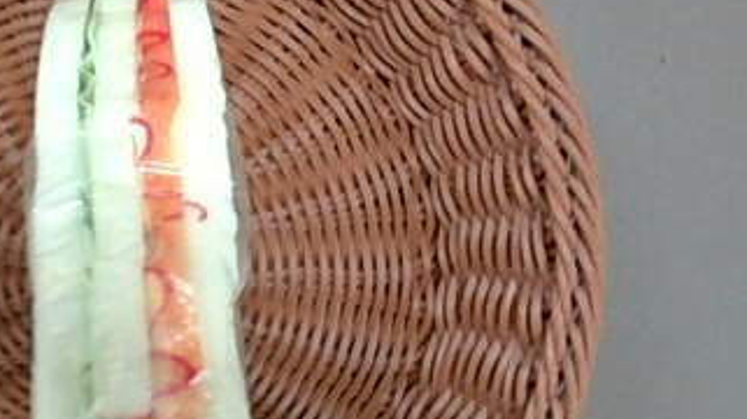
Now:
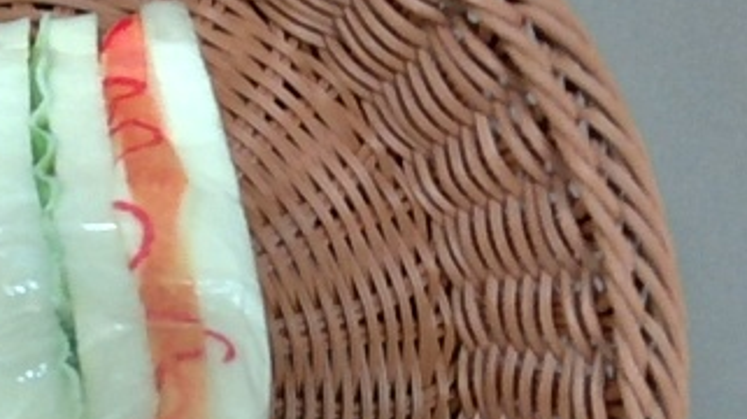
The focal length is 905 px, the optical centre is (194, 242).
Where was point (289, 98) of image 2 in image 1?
[302, 35]
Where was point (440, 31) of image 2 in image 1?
out of view
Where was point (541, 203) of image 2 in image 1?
[490, 100]
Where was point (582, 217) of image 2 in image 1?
[520, 105]
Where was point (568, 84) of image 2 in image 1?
[505, 6]
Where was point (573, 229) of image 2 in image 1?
[515, 115]
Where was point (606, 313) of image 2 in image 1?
[541, 176]
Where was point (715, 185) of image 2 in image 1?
[635, 99]
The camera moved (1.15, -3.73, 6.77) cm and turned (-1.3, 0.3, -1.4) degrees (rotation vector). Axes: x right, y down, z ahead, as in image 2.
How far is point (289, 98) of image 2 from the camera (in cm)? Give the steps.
Match in image 1: (302, 35)
Lens distortion: small
Corrected for the turn = (302, 35) rotated by (1.3, -0.3, 1.4) degrees = (303, 16)
Disparity in y = 16 − 98 = -82 px
Pixels from centre = 16 − 242 = -226 px
Depth = (focal length × move down − pixels from centre × move ahead) ÷ disparity = (905 × (-3.73) − (-226) × 6.77) ÷ (-82) = (-3375.65 − (-1530.02)) ÷ (-82) = -1845.63 ÷ (-82) = 22.5 cm
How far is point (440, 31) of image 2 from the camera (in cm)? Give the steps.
Match in image 1: out of view, so can't triangulate
Estimated depth ≈ 18.9 cm
